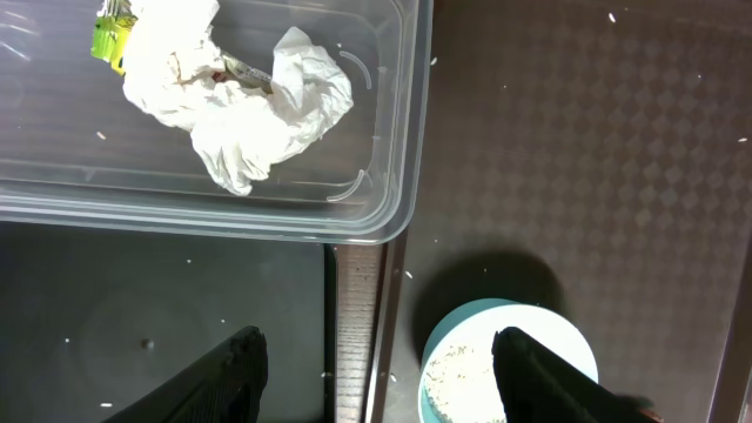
Which side of the crumpled white tissue seen at column 235, row 95, left or right in the camera view, faces away from the yellow-green wrapper seen at column 112, row 28?

right

Suppose a check flags an error unless the yellow-green wrapper seen at column 112, row 28 sits left of the gripper from the camera's view. Would the check pass?

yes

If the crumpled white tissue seen at column 235, row 95 were moved to the opposite side of the gripper, would it then be to the right of the gripper from the camera's view?

yes

